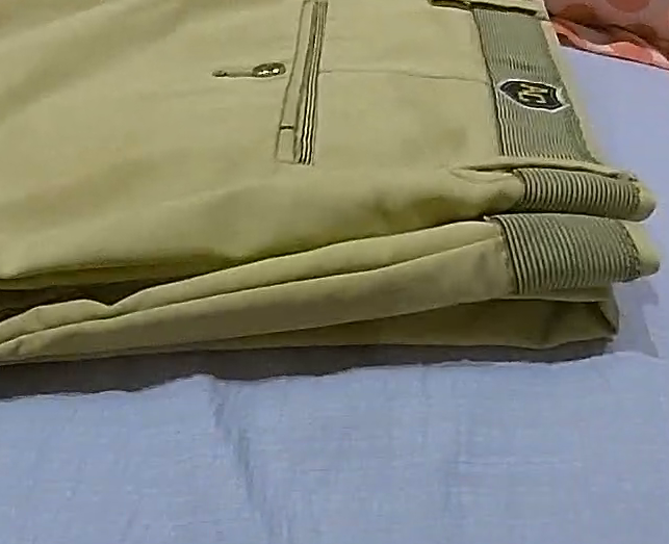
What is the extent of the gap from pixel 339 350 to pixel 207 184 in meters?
0.06

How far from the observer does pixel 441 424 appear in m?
0.14

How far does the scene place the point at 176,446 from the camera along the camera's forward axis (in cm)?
13.3

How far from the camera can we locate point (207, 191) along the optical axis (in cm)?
14.9

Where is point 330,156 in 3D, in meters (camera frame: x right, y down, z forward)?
(-0.001, -0.034, 0.186)

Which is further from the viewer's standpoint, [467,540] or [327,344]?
[327,344]

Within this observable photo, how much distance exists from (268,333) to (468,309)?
0.05 metres

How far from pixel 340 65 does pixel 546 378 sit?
0.14 meters

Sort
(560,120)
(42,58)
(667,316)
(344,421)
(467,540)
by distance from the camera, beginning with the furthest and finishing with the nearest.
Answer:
(42,58) > (560,120) > (667,316) > (344,421) > (467,540)

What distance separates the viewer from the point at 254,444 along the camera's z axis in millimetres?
134

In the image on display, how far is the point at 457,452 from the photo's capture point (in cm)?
13.5

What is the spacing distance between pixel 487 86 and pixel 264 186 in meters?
0.12

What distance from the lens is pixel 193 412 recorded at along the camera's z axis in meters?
0.14

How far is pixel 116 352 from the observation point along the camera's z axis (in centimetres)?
14.4

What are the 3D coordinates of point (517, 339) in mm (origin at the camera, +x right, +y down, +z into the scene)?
(46, 16, 157)

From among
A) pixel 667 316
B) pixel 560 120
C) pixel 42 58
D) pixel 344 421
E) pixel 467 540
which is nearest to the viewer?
pixel 467 540

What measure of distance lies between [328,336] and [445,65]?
134 mm

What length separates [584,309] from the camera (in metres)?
0.16

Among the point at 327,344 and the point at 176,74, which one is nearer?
the point at 327,344

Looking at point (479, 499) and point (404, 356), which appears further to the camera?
point (404, 356)

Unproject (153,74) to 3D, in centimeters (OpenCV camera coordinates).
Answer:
(-6.6, -7.7, 22.9)

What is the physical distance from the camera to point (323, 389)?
0.15m
